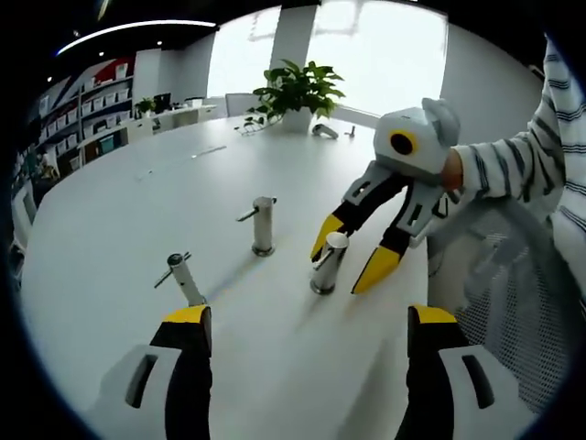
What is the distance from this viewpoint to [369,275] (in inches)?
6.01

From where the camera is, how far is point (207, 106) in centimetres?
245.8

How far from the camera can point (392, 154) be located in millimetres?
162

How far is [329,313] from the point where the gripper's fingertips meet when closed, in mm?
59

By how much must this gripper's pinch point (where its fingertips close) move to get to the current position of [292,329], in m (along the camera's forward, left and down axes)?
(0.033, 0.016, 0.032)

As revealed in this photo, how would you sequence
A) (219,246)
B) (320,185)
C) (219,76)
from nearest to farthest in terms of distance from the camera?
(219,246)
(320,185)
(219,76)

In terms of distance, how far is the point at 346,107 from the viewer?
2.110 meters

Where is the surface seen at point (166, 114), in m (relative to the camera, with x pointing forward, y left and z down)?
(1.986, 2.128, -1.669)

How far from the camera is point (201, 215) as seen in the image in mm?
250

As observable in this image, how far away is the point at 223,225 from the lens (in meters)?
0.242

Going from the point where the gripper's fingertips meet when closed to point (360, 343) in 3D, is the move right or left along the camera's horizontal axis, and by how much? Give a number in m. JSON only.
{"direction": "right", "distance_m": 0.044}

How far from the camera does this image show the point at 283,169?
1.392 ft

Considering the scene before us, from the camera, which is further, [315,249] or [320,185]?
[320,185]

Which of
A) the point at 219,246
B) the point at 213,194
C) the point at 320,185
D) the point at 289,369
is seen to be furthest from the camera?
the point at 320,185

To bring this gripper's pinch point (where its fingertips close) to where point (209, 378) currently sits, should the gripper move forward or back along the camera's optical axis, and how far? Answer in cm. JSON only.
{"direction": "back", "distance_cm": 5.9}

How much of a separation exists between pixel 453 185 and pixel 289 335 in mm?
239

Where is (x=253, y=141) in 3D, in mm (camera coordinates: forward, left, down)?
(599, 183, -282)

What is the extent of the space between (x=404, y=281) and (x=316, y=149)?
0.516 metres

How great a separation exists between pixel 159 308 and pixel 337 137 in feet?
3.018

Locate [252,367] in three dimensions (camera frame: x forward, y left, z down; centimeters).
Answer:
(11.6, 4.2, 11.0)

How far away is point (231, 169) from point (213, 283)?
0.295 meters

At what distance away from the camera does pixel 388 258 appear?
15.1cm

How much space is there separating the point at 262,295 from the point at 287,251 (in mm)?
66

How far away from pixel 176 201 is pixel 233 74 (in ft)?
12.727

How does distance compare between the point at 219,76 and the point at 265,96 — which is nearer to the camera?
the point at 265,96

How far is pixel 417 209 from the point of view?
6.35 inches

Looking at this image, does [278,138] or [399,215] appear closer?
[399,215]
